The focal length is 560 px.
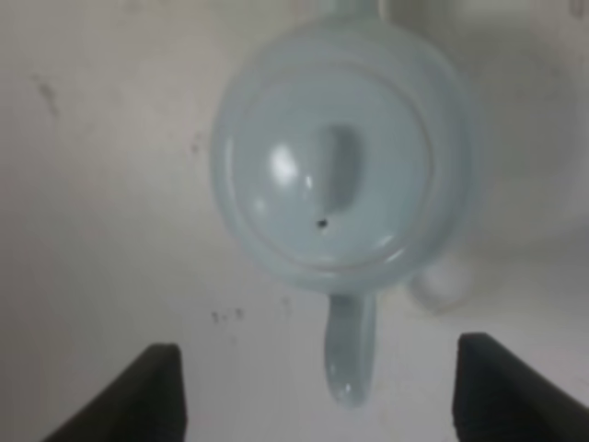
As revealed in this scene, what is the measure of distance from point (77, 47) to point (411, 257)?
0.148 metres

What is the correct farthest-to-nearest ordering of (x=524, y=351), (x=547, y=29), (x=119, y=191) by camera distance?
(x=119, y=191) > (x=524, y=351) > (x=547, y=29)

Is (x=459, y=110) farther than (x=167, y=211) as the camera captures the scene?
No

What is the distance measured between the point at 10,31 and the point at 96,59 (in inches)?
1.52

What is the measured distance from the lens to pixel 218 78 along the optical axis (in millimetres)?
205

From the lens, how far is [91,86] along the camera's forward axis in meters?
0.218

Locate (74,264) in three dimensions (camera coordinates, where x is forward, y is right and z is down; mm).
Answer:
(241, -95, 18)

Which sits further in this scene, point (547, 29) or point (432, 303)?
point (432, 303)

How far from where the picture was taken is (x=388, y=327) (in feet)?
0.694

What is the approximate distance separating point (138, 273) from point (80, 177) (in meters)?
0.045

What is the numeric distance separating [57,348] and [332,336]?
127 mm

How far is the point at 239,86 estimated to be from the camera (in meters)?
0.201

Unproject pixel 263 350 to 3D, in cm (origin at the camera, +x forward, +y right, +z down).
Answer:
(22.7, -1.3, 5.2)

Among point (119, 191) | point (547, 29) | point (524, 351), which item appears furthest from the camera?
point (119, 191)

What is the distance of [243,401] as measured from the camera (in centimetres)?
23.6

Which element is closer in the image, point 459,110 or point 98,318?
point 459,110

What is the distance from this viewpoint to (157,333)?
23.8 cm

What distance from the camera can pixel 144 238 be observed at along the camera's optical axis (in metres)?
0.229

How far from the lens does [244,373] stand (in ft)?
0.762

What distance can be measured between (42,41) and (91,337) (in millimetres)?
124

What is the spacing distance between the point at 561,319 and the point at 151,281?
156 mm

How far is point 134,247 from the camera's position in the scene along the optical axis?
0.231m

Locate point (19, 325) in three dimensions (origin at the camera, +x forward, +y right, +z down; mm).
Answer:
(257, -125, 47)
